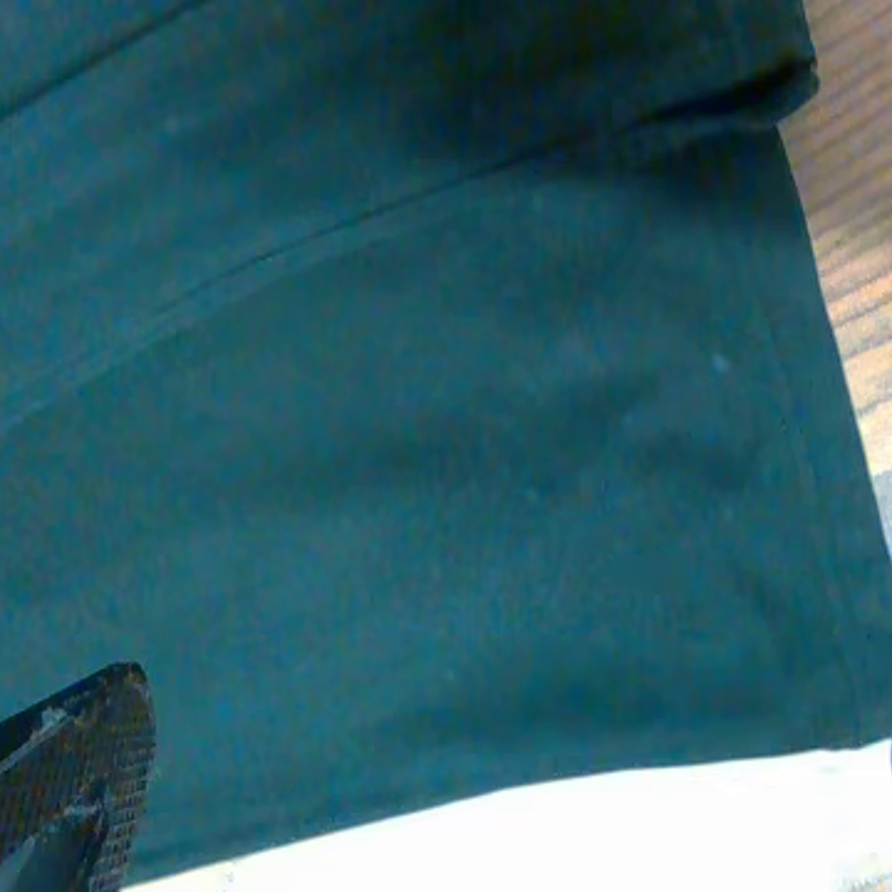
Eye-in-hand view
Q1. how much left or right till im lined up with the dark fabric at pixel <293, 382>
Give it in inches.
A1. Lining my fingers up with the dark fabric at pixel <293, 382> takes a sideways move of 2.5 inches to the left.

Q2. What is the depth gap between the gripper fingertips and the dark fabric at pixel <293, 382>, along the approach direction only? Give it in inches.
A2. Along where the gripper points, the separation between its tips and the dark fabric at pixel <293, 382> is 5.3 inches.

